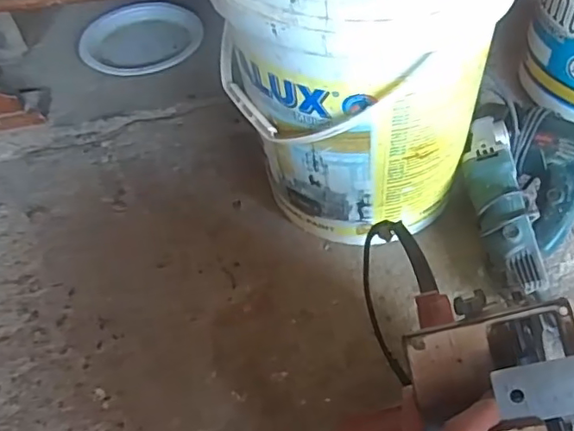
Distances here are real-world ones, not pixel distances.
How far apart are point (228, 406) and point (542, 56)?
0.64 m

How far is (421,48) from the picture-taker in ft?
1.65

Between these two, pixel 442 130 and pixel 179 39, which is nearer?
pixel 442 130

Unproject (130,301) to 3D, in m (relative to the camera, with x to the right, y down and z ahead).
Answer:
(-0.185, 0.106, 0.742)

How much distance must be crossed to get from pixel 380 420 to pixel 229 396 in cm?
20.7

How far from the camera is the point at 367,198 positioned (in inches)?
26.21

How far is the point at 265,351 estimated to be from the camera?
2.207 feet

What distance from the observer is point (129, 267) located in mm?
771

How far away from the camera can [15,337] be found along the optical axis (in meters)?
0.73

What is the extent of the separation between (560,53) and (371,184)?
36.5 cm

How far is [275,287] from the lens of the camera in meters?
0.73

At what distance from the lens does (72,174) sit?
0.89 metres

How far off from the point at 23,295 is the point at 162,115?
34.2 centimetres

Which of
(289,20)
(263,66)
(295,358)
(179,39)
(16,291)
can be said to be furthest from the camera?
(179,39)

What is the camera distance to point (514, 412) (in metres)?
0.37

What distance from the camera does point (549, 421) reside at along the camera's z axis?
370 millimetres

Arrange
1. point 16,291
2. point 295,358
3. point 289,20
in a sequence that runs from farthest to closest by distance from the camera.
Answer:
point 16,291 > point 295,358 > point 289,20

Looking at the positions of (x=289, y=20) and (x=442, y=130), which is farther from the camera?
(x=442, y=130)

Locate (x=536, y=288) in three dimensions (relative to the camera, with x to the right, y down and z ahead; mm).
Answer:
(290, 85, 627)

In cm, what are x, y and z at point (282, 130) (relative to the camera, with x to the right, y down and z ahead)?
(-0.1, -9.2, 62.7)

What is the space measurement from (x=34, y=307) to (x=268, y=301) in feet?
0.93

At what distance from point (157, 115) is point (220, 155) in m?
0.14

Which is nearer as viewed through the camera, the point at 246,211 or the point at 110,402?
the point at 110,402
